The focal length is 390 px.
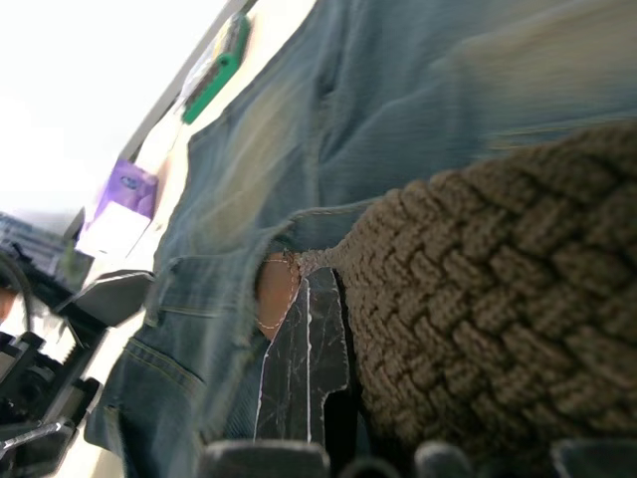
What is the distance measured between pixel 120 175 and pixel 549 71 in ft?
1.77

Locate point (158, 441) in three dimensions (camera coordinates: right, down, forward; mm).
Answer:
(-87, 112, 212)

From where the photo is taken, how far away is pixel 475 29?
15.9 cm

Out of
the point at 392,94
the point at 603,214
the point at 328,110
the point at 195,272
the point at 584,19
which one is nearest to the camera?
the point at 603,214

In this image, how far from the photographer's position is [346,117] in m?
0.21

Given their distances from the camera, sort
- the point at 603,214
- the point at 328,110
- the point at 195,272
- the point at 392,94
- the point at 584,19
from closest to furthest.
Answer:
the point at 603,214, the point at 584,19, the point at 392,94, the point at 328,110, the point at 195,272

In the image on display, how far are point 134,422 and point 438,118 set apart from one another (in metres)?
0.25

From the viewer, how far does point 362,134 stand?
187 millimetres

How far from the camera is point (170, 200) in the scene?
49.2 centimetres

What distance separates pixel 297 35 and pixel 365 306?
343 mm

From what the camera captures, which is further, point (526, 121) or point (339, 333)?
point (526, 121)

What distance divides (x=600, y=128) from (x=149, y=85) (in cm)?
96.3

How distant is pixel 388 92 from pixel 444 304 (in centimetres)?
14.9

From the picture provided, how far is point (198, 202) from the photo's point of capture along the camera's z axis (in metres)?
0.38

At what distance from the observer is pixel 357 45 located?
0.23 m

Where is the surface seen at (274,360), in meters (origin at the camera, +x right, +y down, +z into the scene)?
(-0.007, 0.021, 0.067)

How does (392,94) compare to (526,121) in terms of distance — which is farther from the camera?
(392,94)

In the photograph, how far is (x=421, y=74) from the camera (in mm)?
174

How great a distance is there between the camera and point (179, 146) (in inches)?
23.09

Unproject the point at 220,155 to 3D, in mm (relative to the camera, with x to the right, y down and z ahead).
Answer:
(-98, -82, 394)

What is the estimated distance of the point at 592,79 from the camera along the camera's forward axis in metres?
0.11

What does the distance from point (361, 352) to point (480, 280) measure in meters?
0.02

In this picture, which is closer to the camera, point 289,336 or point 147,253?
point 289,336
